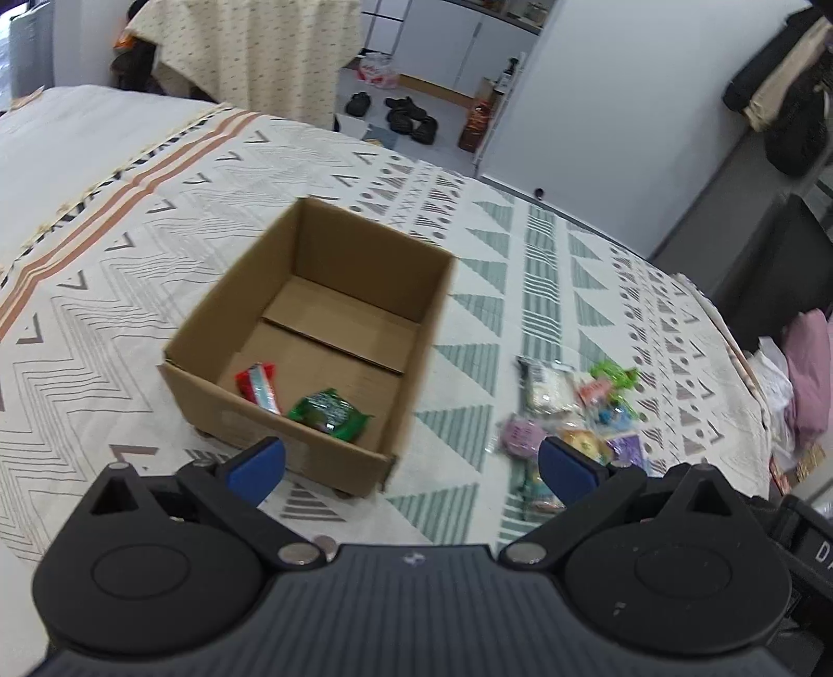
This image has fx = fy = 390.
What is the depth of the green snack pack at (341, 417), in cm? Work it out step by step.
Physical size ≈ 5.1 cm
Opposite edges: (301, 399), (365, 428)
Size in the image = √((365 − 301)² + (428 − 399)²) = 70 px
Distance = focal length × physical size ÷ size in the image = 390 × 5.1 ÷ 70 = 28.4 cm
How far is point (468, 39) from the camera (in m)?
1.923
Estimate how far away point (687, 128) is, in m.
1.084
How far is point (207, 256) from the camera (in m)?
0.376
